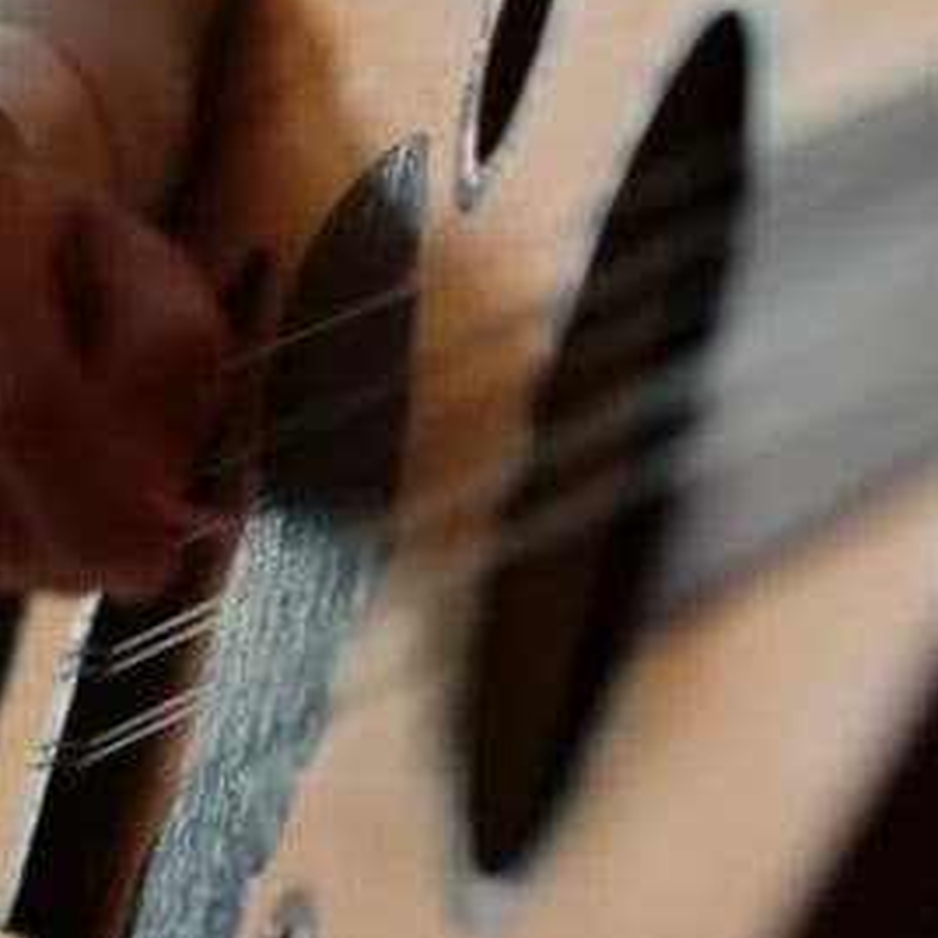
Question: Quick one: depth of the decorative sound hole at (600, 463)? I need it in mm. Return JSON.
Answer: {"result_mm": 683}

Question: Measure how far the decorative sound hole at (600, 463) and the dark pickguard at (281, 603) are from each other. I need it in mm. Return JSON.
Answer: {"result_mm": 130}

Question: What's the camera depth reading for the dark pickguard? I need it in mm. Return JSON.
Answer: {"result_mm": 802}

Question: Could you estimate how far the spot at (908, 554) is from the camera? I need it in mm. Return JSON.
Answer: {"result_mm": 610}

Question: I'd like to know which is nearer the camera: the spot at (803, 397) or the spot at (173, 533). Return JSON.
Answer: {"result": "spot at (803, 397)"}

Question: Please estimate how far the spot at (908, 554) lies from the spot at (803, 397). I need it in mm. Return JSON.
Answer: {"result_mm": 25}

Question: What's the camera's distance to the spot at (127, 442)? I need it in mm. Return JSON.
Answer: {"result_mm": 828}

Question: How far apart, point to point, are the spot at (127, 442) and the spot at (173, 533)? I need it in mm. Return JSON.
Answer: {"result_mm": 20}

